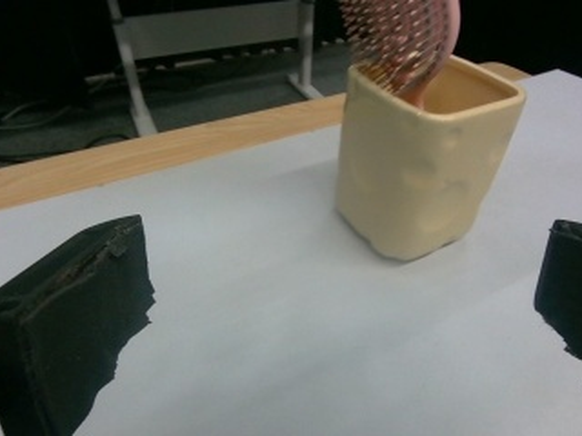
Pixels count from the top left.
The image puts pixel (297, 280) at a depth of 10.1 inches.
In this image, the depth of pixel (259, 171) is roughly 13.5 inches.
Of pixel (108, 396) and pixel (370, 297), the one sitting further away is pixel (370, 297).
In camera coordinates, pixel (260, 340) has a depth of 8.8 inches.
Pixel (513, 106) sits 8.2 inches from the camera.
